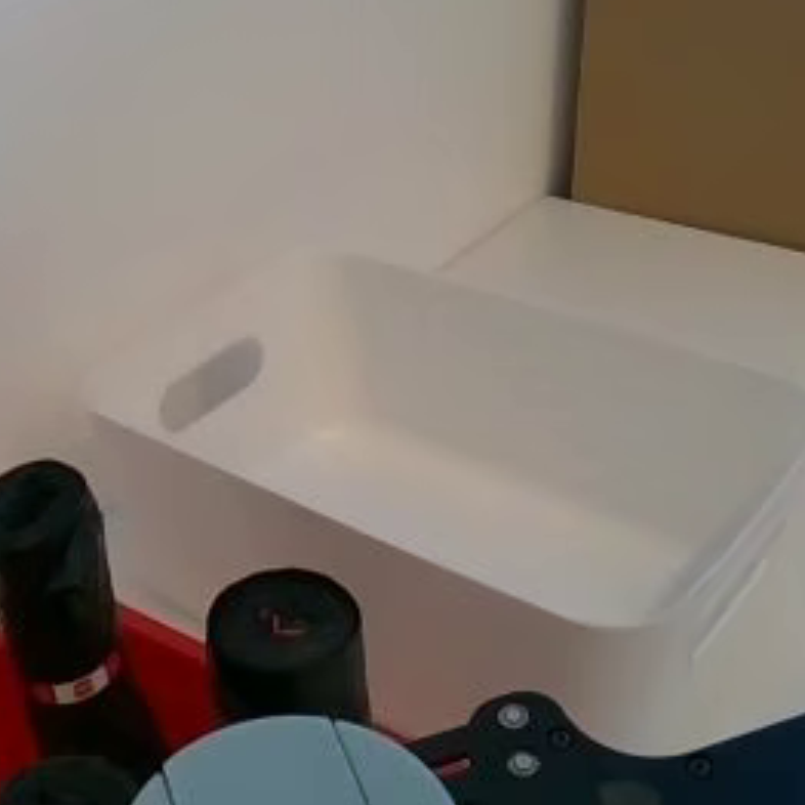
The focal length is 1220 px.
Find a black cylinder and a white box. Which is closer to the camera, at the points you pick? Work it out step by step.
Black cylinder: pixel (284, 628), depth ≈ 36.2 cm
White box: pixel (545, 493), depth ≈ 64.9 cm
Depths: 36.2 < 64.9
Closer: black cylinder
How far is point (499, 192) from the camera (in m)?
0.96
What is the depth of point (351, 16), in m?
0.73
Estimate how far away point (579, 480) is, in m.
0.63
